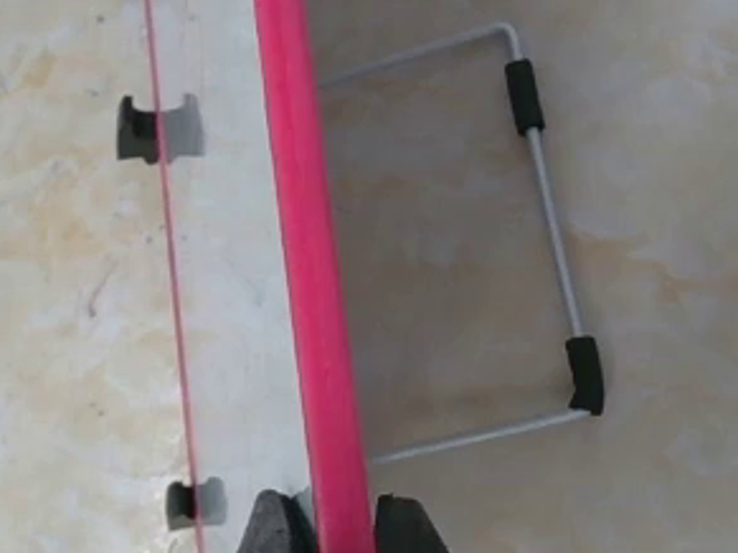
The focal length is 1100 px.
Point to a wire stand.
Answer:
(549, 239)

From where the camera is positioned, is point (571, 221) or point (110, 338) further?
point (110, 338)

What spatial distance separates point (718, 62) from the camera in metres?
0.383

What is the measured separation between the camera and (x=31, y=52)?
1.700 feet

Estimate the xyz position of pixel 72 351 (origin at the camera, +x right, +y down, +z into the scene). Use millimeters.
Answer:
(-127, 33, 474)

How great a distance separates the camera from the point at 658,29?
395mm

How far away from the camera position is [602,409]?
374 millimetres

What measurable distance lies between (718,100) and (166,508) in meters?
0.257

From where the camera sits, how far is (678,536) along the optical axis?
1.165 feet

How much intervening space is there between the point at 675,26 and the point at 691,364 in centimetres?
12.0

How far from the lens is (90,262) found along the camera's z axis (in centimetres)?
48.0

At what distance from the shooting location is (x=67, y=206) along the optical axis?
0.491 m

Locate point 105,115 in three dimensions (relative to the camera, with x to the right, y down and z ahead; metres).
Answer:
(-0.116, -0.070, 0.492)

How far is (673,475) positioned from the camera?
0.360 m

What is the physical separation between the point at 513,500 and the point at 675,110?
0.148 m

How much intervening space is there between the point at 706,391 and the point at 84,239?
0.271m
